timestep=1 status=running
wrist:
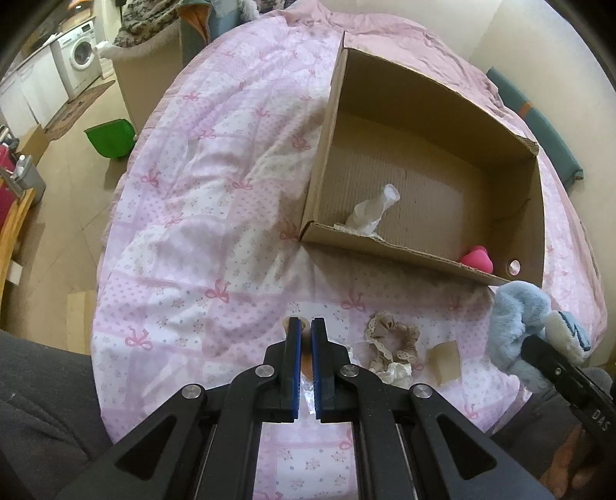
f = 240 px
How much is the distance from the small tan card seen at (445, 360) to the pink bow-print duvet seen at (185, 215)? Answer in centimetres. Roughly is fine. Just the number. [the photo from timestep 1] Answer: 30
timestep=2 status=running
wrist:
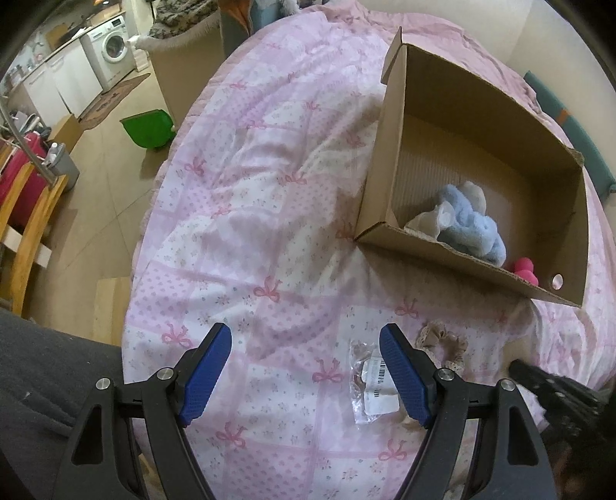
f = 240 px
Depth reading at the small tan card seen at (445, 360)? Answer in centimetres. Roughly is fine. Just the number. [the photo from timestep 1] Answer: 19
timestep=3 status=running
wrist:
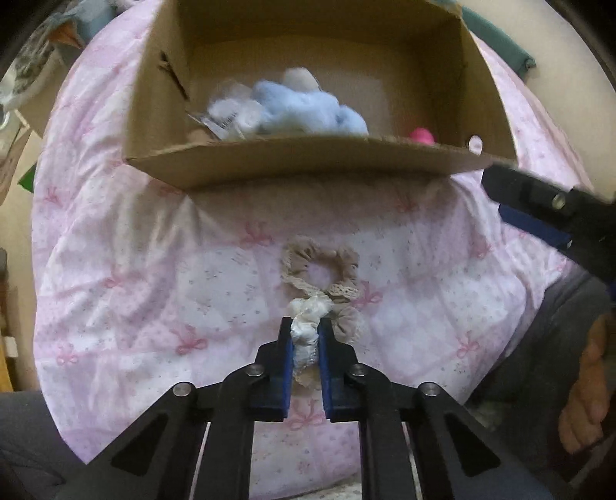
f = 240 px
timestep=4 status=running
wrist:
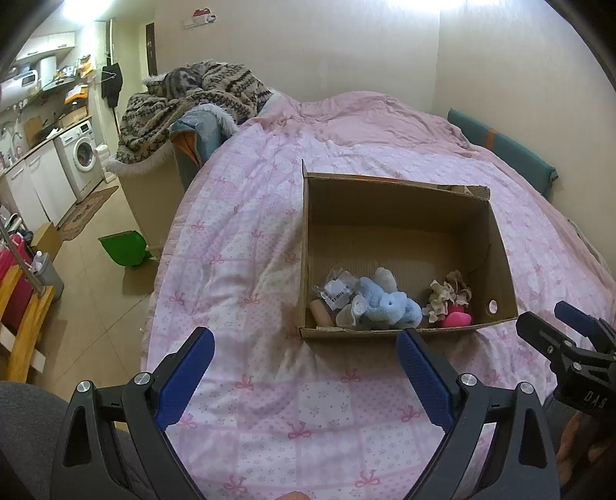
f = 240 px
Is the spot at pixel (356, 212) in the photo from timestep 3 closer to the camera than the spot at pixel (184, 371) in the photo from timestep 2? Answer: no
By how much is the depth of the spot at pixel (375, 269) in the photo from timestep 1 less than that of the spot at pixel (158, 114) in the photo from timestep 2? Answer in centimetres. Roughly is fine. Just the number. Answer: 44
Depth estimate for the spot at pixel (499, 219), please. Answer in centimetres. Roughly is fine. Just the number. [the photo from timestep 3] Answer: 20
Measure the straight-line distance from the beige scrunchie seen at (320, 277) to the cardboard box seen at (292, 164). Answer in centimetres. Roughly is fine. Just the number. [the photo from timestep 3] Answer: 8
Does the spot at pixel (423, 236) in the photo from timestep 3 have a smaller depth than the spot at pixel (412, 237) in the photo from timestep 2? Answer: no
